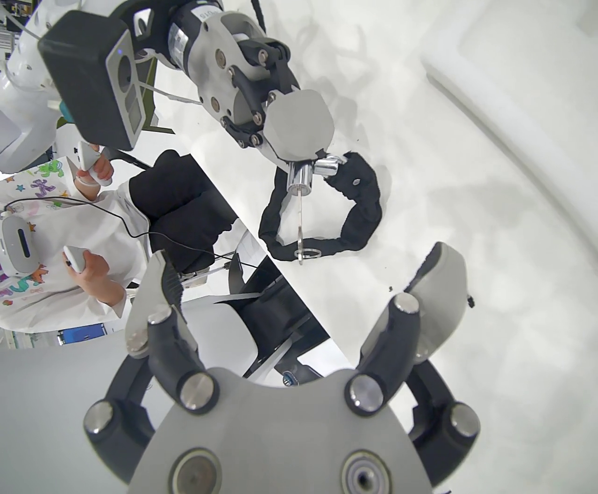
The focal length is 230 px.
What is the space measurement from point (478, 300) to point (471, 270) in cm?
3.0

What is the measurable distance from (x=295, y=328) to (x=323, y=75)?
26.89 inches

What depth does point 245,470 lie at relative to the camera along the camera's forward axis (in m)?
0.045

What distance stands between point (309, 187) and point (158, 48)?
6.56 inches

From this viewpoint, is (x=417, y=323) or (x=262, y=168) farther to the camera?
(x=262, y=168)

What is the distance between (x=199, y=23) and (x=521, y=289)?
33.1 cm

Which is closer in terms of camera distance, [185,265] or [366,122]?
[366,122]

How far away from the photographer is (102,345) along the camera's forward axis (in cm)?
30.5

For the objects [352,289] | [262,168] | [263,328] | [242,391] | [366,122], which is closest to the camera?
[242,391]

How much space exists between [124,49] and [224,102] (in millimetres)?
81

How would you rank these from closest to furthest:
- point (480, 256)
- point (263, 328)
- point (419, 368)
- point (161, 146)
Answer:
1. point (419, 368)
2. point (480, 256)
3. point (263, 328)
4. point (161, 146)

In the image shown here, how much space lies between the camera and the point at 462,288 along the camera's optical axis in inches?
3.27

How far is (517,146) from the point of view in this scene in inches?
5.23

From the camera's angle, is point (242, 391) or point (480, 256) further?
point (480, 256)

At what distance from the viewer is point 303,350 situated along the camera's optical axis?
69.8 cm

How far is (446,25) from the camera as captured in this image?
5.40 inches

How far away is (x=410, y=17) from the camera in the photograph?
17.7cm

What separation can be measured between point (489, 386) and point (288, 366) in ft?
2.100

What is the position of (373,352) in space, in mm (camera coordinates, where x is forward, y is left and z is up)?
(71, -27, -37)

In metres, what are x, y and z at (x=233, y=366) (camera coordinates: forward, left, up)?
(0.400, 0.101, -0.229)

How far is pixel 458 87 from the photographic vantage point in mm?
143

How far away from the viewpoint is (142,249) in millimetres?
729

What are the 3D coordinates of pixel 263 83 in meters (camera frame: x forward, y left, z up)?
(0.151, 0.018, 0.109)
